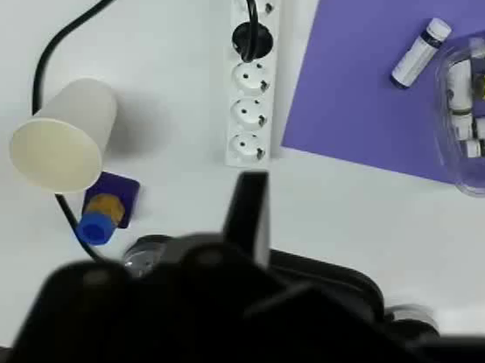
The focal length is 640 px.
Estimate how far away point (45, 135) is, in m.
0.583
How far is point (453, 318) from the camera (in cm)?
87.8
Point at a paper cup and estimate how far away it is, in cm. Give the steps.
Position in the image: (59, 142)
Edge pixels: (28, 180), (115, 102)
Span in pixels = sqrt((115 - 28)**2 + (180 - 102)**2) = 117 px
Real span ~ 11.7 cm
Distance from the camera = focal length * real span / span in pixels = 640 * 11.7 / 117 = 64.0 cm
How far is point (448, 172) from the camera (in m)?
0.736
